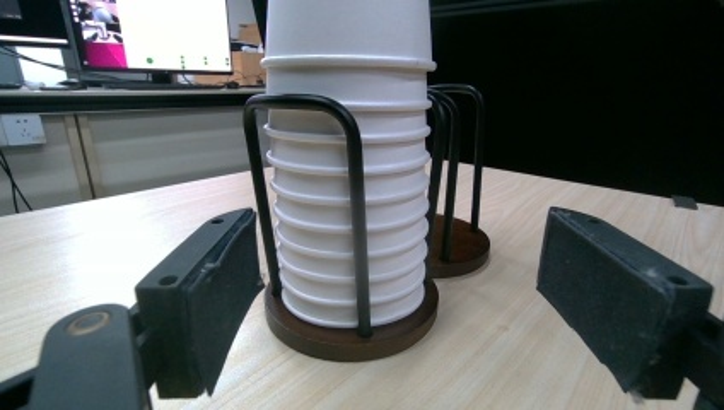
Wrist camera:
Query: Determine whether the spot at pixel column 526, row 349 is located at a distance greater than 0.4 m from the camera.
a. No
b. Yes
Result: a.
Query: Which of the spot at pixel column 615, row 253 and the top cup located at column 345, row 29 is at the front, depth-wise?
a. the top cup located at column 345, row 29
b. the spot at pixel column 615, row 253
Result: b.
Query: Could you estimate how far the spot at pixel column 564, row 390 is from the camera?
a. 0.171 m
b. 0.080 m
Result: a.
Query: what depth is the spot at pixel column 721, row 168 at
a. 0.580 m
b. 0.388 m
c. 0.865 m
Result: a.
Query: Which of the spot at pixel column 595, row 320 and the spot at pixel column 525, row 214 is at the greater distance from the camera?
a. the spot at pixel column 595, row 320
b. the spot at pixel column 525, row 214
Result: b.
